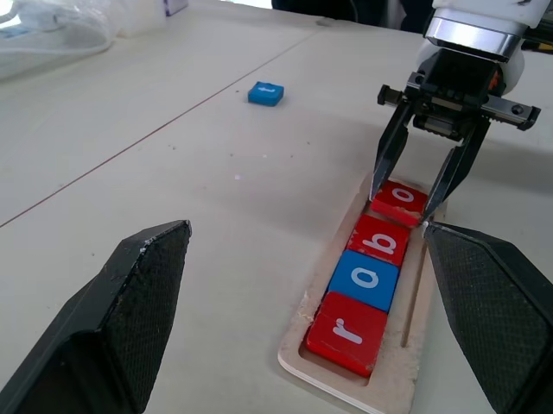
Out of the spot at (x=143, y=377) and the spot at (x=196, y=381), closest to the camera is the spot at (x=143, y=377).
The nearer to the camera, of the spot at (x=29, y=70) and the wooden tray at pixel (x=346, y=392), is the wooden tray at pixel (x=346, y=392).
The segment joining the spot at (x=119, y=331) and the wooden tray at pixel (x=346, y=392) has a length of 10.9 cm.
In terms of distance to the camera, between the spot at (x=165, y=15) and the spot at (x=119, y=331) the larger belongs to the spot at (x=165, y=15).
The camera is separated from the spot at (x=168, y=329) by 8.3 cm.
